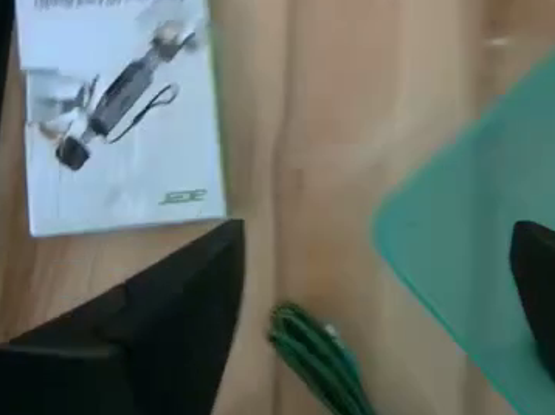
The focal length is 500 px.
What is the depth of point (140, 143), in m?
0.217
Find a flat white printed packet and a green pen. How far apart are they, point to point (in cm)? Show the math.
Flat white printed packet: pixel (115, 104), depth ≈ 21.6 cm
Green pen: pixel (320, 364), depth ≈ 22.7 cm
Difference in the image plane ≈ 14.6 cm
Depth difference = 22.7 - 21.6 = 1.1 cm
Distance = sqrt(difference in the image plane^2 + depth difference^2) = sqrt(14.6^2 + 1.1^2) = 14.6 cm
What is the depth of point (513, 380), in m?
0.248
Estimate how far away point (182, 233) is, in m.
0.232
